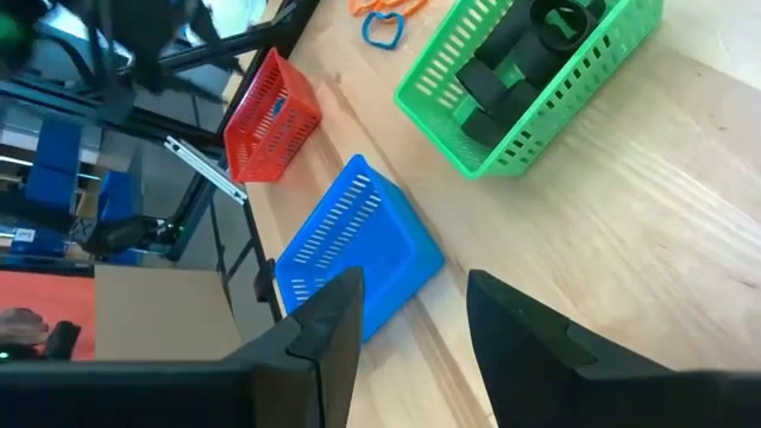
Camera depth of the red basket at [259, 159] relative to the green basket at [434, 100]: farther.
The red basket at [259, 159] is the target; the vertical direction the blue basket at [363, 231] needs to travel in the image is up.
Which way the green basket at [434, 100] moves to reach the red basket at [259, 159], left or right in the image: left.
